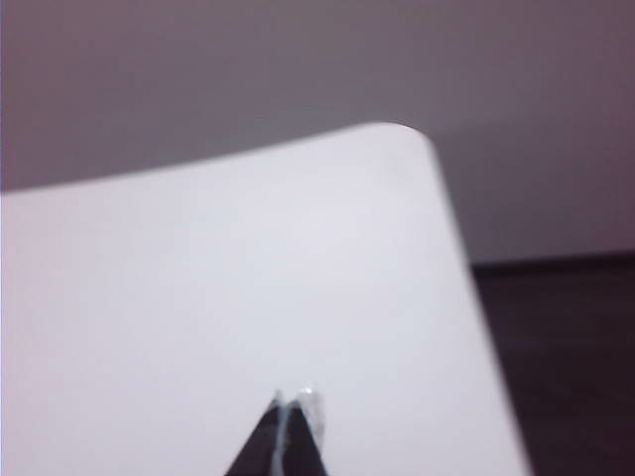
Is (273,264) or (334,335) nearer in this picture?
(334,335)

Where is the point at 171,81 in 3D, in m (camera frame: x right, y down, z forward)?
(-0.257, -0.261, 0.765)

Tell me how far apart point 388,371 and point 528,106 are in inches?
25.54

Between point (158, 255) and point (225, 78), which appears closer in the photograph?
point (158, 255)

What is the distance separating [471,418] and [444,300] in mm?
79

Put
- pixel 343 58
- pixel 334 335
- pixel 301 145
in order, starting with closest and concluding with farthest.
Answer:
pixel 334 335 → pixel 301 145 → pixel 343 58

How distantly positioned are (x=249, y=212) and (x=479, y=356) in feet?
0.744

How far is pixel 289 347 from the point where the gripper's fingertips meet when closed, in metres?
0.207

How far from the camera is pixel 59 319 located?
35.8cm

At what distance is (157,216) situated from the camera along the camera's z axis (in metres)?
0.425

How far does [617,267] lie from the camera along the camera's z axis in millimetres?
1042

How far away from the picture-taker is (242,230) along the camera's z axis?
15.29 inches

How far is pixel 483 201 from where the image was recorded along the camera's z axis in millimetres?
916

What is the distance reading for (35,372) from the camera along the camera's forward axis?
32.7 cm

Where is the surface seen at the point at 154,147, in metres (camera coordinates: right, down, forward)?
(-0.324, -0.171, 0.868)

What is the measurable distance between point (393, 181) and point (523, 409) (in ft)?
2.313

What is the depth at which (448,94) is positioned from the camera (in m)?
0.753

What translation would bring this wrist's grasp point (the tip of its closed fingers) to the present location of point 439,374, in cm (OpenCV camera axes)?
(7.7, 4.4, 17.1)

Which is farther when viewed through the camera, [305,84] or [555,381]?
[555,381]

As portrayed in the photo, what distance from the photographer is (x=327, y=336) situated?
29.9cm

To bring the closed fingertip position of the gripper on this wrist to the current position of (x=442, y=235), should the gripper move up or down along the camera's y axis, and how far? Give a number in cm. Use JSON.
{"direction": "up", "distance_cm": 3.8}

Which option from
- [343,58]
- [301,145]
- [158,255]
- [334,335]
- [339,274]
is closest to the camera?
[334,335]

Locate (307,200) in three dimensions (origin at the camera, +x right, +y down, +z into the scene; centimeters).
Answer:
(-1.4, -3.2, 39.9)

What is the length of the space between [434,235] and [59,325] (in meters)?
0.299

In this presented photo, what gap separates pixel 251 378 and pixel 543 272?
94.4 centimetres

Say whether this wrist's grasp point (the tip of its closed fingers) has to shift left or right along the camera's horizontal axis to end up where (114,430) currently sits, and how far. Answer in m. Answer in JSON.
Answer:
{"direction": "left", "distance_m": 0.121}

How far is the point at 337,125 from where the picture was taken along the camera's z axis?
31.87 inches
